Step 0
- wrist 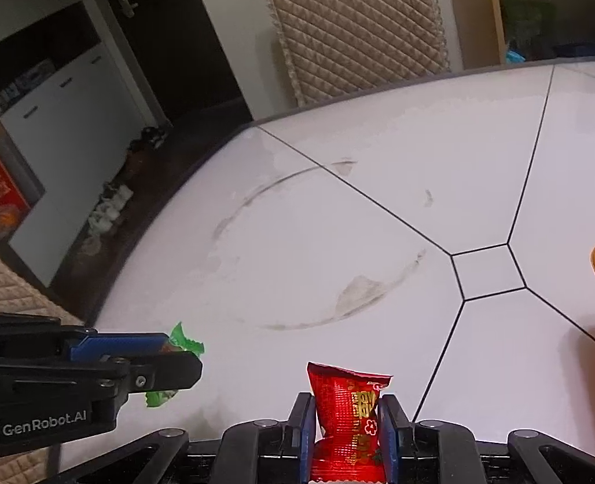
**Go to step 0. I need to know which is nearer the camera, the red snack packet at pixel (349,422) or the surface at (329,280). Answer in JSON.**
{"value": "red snack packet at pixel (349,422)"}

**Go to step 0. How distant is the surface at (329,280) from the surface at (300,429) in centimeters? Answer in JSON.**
{"value_cm": 23.6}

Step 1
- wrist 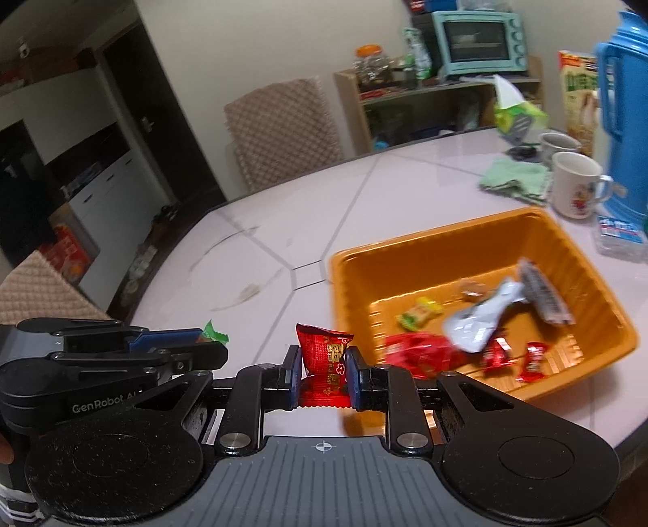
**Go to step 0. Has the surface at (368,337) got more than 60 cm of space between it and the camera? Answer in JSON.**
{"value": false}

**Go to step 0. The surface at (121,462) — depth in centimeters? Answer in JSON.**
{"value_cm": 7.5}

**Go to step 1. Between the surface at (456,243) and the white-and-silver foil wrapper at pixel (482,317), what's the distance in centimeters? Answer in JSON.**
{"value_cm": 9.4}

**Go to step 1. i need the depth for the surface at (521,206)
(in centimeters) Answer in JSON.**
{"value_cm": 40.8}

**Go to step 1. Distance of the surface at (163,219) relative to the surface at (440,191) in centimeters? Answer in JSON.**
{"value_cm": 292.5}

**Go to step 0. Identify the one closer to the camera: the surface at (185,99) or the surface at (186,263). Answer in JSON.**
{"value": "surface at (186,263)"}

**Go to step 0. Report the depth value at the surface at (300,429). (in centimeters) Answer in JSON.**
{"value_cm": 9.8}

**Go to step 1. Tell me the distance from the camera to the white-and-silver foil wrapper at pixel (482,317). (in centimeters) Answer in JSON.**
{"value_cm": 27.2}

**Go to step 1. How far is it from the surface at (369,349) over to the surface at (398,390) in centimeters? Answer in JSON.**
{"value_cm": 22.6}

